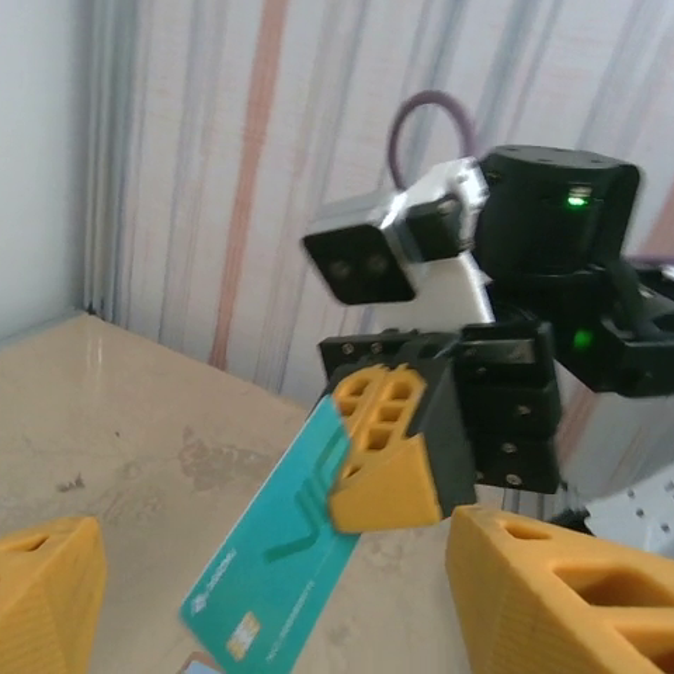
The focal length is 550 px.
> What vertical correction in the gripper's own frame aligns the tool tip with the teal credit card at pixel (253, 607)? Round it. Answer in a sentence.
For the arm to point straight at the teal credit card at pixel (253, 607), its up/down shift in the tool frame is 7 centimeters down.
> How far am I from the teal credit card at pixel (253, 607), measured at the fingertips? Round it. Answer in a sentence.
The teal credit card at pixel (253, 607) sits 8 centimeters from the gripper's fingertips.
